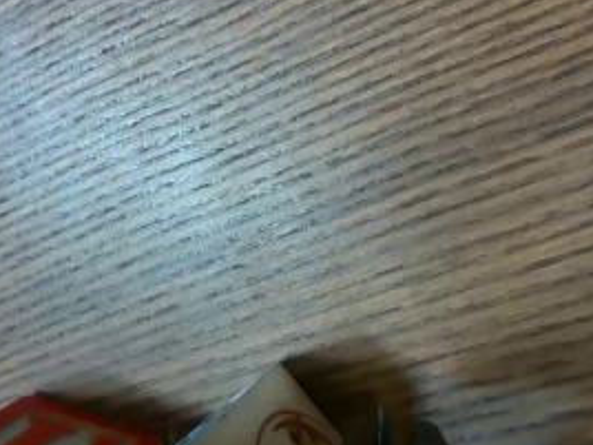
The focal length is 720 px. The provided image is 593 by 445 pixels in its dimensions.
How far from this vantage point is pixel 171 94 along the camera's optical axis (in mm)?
116

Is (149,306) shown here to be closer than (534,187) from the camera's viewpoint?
No

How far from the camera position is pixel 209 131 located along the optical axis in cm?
11.5

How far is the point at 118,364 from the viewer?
0.132 m

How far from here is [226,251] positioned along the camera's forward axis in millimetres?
118

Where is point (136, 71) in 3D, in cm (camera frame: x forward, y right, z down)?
(11.8, -2.5, -2.4)

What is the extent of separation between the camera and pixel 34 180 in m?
0.130

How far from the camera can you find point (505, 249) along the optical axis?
0.329ft

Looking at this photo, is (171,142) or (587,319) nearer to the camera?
(587,319)

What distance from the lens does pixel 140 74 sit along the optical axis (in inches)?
4.62

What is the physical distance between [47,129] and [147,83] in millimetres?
21

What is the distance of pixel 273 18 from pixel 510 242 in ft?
0.157

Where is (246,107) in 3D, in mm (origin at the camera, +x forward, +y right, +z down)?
(112, -7, -18)

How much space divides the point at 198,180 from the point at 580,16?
2.48 inches

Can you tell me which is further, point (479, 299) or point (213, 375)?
point (213, 375)

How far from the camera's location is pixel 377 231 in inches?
4.23

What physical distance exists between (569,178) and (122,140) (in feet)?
0.233

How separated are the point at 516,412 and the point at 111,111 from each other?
0.261 feet

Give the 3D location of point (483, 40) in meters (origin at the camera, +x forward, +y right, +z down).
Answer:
(0.095, 0.026, -0.025)

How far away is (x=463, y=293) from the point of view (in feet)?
0.342
